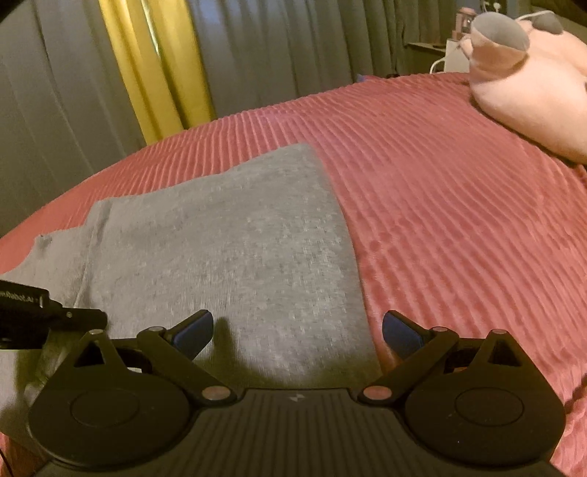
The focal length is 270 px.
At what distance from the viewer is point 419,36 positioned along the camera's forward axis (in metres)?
1.03

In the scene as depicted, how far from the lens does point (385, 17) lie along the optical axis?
36.78 inches

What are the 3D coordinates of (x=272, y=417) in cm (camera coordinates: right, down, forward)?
(-0.6, 3.5, 5.0)

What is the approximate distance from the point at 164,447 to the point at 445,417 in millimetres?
57

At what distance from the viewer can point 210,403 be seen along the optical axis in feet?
0.18

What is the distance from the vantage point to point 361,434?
0.04 m

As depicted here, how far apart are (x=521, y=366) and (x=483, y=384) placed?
20mm

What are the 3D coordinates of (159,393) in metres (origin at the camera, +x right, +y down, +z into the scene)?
(-0.033, 0.034, 0.052)

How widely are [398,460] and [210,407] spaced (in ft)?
0.14

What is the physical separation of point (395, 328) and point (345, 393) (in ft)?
0.20

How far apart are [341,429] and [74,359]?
0.08 metres

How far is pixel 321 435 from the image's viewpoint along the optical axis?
0.148ft

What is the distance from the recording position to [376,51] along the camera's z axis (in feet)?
3.48

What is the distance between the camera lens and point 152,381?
0.183 ft

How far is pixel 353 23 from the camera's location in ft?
3.08

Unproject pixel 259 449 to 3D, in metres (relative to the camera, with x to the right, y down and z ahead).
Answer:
(-0.008, 0.037, 0.041)

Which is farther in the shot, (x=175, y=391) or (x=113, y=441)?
(x=175, y=391)

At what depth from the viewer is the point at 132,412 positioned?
44mm
